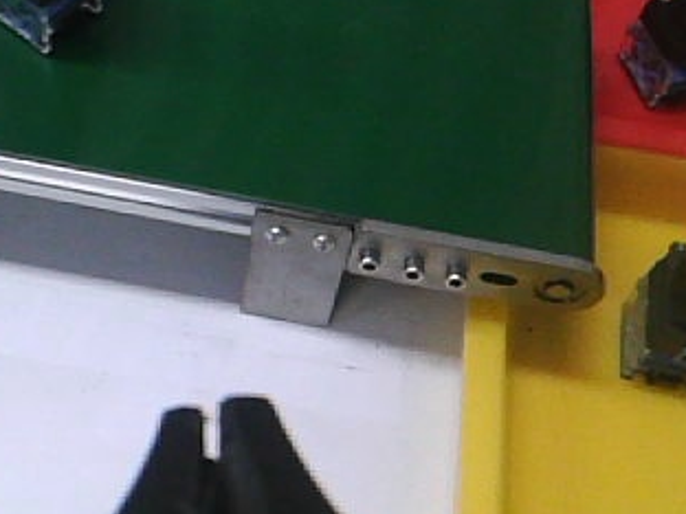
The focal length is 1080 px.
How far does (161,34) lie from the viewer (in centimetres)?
38.1

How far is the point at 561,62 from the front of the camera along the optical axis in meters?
0.399

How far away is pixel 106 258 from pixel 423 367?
0.414ft

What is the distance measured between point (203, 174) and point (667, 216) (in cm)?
20.0

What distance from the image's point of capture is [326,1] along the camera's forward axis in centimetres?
40.0

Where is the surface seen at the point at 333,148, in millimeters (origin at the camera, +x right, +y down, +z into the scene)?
(-3, -37, 365)

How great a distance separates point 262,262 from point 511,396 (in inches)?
4.06

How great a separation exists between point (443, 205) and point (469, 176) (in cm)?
1.6

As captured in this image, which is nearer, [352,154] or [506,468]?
[352,154]

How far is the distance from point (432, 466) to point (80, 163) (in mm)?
160

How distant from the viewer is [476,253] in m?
0.353

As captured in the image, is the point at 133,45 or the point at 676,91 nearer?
the point at 133,45

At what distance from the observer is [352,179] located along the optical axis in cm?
36.0

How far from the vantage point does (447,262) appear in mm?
357

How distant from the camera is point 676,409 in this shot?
40.9 cm

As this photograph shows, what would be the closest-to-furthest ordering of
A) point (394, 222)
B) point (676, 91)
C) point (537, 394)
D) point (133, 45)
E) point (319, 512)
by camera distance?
point (319, 512)
point (394, 222)
point (133, 45)
point (537, 394)
point (676, 91)

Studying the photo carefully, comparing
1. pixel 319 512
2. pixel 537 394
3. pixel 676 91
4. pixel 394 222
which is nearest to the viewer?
pixel 319 512

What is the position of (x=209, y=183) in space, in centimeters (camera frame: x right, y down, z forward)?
(-4.3, -2.4, 35.1)

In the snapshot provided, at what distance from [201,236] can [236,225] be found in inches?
2.63

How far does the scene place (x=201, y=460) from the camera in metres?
0.099

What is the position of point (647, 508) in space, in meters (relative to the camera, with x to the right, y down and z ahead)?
(0.101, 0.084, 0.388)

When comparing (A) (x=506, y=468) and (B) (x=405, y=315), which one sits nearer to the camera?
(A) (x=506, y=468)

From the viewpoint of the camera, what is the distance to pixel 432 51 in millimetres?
394
